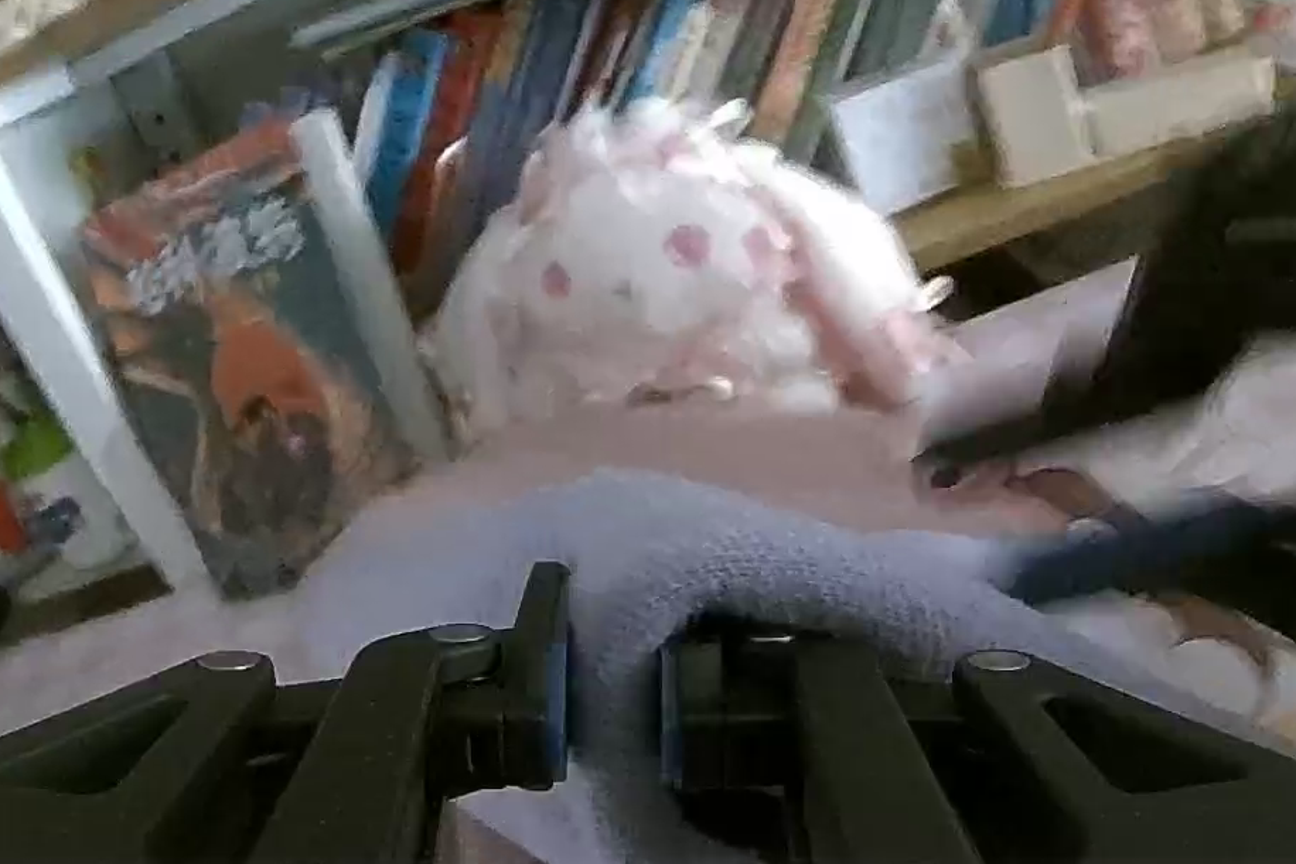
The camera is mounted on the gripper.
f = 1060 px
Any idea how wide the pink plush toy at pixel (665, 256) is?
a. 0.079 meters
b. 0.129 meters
b
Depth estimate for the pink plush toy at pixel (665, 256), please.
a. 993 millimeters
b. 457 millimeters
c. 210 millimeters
b
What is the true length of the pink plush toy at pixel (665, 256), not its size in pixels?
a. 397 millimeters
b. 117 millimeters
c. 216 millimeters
c
